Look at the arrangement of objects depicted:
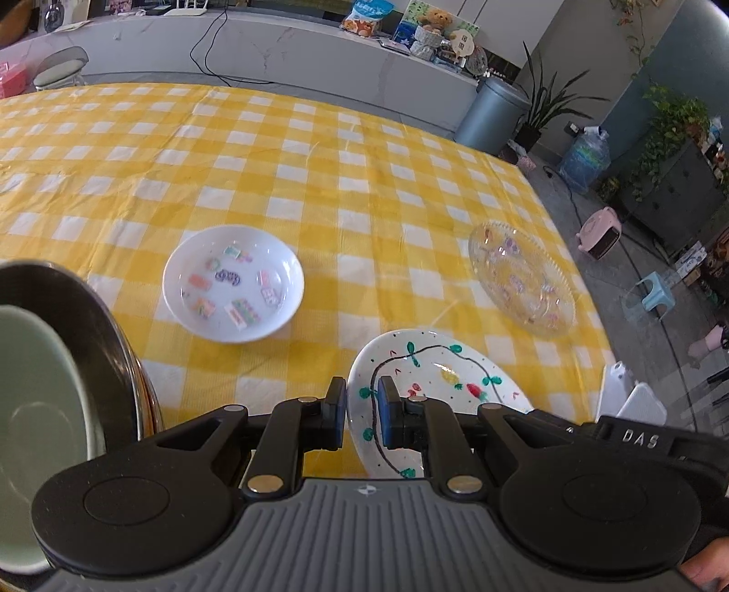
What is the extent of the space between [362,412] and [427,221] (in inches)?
9.68

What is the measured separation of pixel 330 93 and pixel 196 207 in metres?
1.48

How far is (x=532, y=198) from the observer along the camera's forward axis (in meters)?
0.50

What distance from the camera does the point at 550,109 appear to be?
1.49m

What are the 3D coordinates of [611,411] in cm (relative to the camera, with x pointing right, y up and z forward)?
(25.9, -11.3, 27.6)

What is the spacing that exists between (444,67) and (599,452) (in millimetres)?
1808

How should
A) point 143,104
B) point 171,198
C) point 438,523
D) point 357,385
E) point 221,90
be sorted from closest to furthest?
point 438,523 < point 357,385 < point 171,198 < point 143,104 < point 221,90

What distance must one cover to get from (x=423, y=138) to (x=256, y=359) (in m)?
0.43

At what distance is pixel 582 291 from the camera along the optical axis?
1.307 feet

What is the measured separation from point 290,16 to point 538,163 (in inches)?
67.58

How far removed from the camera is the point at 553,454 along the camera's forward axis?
0.06 m

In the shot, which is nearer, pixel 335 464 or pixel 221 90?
pixel 335 464

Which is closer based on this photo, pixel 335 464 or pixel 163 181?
pixel 335 464

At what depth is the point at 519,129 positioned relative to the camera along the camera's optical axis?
164.3 cm

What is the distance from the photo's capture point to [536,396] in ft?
0.88

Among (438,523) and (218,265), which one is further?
(218,265)

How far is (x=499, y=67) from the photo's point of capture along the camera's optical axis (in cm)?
148.4

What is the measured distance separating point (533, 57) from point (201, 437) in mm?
2192

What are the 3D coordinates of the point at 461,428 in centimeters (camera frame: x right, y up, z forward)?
(2.6, -3.3, 8.4)

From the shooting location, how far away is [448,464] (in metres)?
0.07

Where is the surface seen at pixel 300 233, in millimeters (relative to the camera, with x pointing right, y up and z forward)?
(-55, 60, 279)

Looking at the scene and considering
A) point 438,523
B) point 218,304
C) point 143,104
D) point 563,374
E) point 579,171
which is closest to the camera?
point 438,523

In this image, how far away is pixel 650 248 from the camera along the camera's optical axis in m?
2.07
